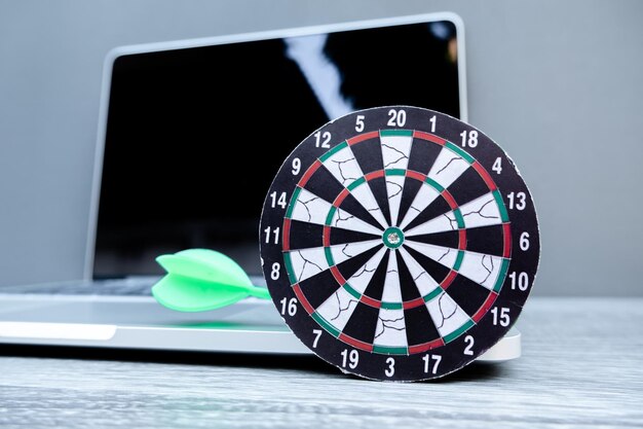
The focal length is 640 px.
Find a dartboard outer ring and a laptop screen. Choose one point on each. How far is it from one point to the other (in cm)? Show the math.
Dartboard outer ring: at (413, 240), depth ≈ 25.8 cm
Laptop screen: at (241, 129), depth ≈ 48.0 cm
Difference in the image plane ≈ 12.3 cm
Depth difference = 48.0 - 25.8 = 22.2 cm
Distance = sqrt(difference in the image plane^2 + depth difference^2) = sqrt(12.3^2 + 22.2^2) = 25.4 cm
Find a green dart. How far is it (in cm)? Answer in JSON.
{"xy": [202, 281], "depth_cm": 28.8}
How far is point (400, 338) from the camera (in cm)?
24.9
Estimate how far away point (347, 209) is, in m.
0.264
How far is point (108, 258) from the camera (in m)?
0.498
